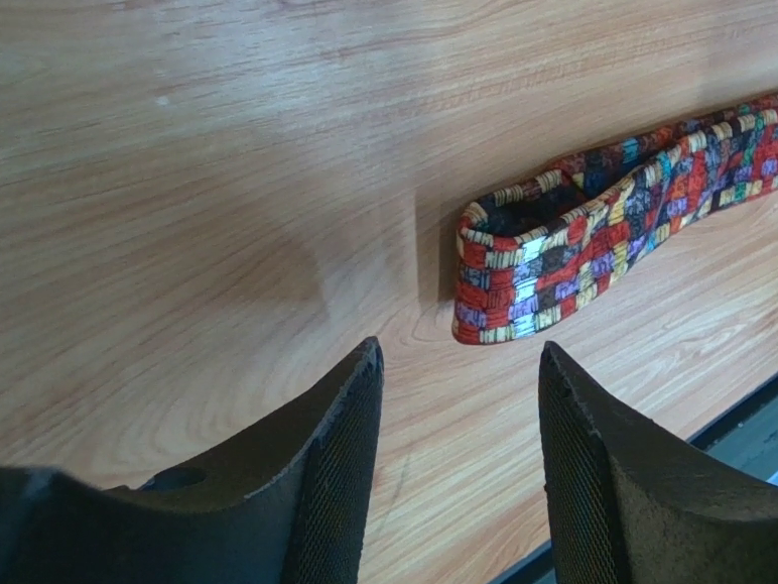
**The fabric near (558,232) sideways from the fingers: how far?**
Close to 25 mm right.

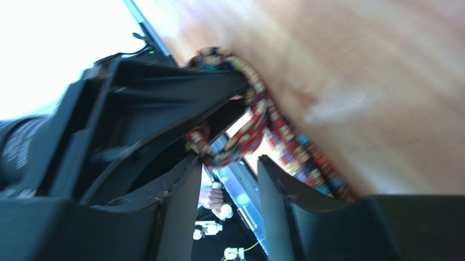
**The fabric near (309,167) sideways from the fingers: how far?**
Close to 45 mm right.

